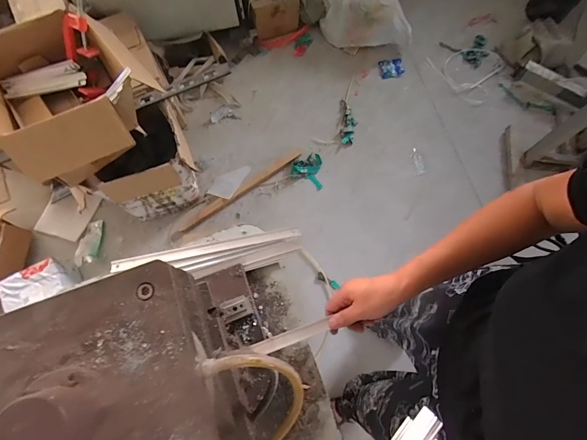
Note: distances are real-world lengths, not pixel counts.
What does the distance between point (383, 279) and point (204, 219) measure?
3.946 ft

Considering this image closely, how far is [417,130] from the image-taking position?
5.424 ft

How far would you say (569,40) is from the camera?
1.61 metres

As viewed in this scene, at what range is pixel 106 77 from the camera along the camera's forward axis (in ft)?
4.00

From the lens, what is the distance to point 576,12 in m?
1.64

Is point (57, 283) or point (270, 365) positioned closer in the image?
point (270, 365)

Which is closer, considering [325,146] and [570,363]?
[570,363]

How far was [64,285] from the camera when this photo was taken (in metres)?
1.35

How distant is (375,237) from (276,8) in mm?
1266

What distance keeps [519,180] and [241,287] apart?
1.48 meters

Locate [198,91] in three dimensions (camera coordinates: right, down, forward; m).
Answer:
(-0.493, -0.669, 1.726)

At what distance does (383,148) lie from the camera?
5.418 ft

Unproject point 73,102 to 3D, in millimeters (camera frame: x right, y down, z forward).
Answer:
(-736, -396, 1119)

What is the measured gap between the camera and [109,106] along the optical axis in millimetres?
947

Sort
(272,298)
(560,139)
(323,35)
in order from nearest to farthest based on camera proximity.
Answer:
(272,298), (560,139), (323,35)

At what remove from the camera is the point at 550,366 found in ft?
1.10

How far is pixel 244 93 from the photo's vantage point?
180.1 cm

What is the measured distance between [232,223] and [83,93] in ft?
2.46

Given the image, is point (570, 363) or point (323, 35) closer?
point (570, 363)

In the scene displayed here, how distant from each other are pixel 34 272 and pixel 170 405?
4.552 feet

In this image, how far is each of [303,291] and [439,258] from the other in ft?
3.28

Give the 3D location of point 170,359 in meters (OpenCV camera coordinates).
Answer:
(-0.108, 0.123, 0.295)

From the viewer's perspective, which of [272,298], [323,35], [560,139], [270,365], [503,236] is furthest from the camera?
[323,35]
